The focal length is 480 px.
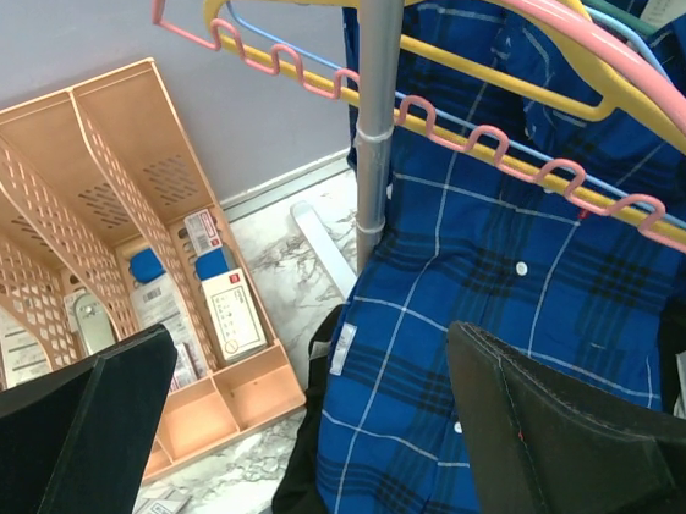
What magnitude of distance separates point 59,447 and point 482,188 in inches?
14.79

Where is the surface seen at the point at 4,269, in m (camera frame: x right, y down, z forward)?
(-0.370, 0.013, 0.510)

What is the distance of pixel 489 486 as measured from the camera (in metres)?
0.112

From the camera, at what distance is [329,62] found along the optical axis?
0.587 meters

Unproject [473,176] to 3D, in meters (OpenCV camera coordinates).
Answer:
(0.109, -0.067, 0.403)

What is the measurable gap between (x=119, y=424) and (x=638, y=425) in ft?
0.337

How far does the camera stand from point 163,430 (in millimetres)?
527

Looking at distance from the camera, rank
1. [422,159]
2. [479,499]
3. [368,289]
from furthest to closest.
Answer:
[368,289]
[422,159]
[479,499]

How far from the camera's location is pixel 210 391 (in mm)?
550

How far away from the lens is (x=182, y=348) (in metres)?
0.578

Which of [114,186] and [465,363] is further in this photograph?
[114,186]

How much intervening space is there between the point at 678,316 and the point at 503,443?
0.416 metres

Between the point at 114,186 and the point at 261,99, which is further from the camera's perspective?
the point at 261,99

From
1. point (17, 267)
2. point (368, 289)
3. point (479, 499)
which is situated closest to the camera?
point (479, 499)

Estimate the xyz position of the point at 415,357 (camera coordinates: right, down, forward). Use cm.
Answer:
(6.8, 9.4, 44.9)

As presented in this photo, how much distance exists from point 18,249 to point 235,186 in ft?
0.943

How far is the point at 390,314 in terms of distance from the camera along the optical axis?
44.6 cm

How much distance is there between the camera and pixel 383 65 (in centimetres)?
24.8

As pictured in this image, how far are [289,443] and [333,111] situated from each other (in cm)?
44.0

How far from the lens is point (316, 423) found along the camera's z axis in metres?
0.526

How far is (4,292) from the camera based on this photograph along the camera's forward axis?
49.5 cm

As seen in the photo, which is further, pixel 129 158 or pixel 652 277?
pixel 129 158

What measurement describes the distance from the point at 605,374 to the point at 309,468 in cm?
30.8
